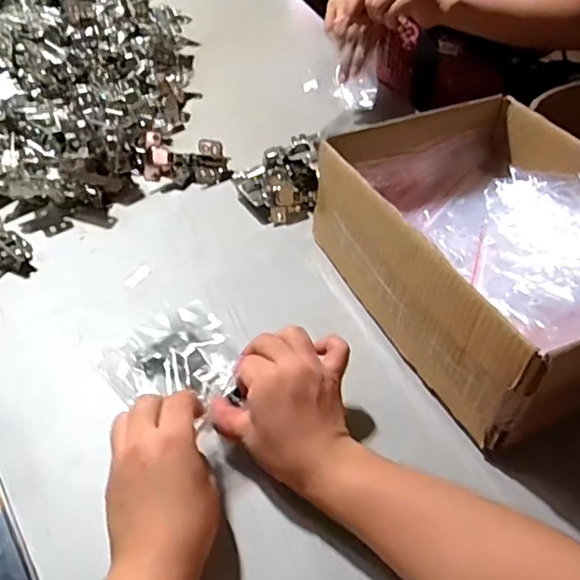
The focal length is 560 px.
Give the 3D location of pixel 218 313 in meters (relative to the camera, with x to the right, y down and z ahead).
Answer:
(-0.069, 0.022, 0.556)

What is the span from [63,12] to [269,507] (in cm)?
90.9

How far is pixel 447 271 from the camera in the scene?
0.428m

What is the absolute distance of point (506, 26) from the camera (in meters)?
0.770

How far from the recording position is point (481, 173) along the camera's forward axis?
2.222 feet

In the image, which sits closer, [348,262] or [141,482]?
[141,482]

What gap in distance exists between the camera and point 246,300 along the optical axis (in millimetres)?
567

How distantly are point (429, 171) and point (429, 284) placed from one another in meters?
0.248

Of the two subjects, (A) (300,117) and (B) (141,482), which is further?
(A) (300,117)

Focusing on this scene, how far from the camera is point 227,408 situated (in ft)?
1.453

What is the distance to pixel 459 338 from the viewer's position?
0.434 m

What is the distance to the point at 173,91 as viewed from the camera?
807 mm

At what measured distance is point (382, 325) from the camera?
0.544 m

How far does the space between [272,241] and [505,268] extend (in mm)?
251

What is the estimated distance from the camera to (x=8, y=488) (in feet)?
1.426

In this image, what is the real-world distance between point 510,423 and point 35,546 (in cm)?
35.4

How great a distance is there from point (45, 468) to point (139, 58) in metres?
0.693

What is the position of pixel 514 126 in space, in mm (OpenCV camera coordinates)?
(262, -192, 639)

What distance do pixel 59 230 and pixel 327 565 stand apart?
1.498ft

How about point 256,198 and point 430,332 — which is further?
point 256,198

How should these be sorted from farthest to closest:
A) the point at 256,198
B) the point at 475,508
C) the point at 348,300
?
the point at 256,198, the point at 348,300, the point at 475,508

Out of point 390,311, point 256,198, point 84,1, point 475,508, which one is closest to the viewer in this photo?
point 475,508

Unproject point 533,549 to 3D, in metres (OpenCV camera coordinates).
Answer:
(0.142, 0.151, 0.331)
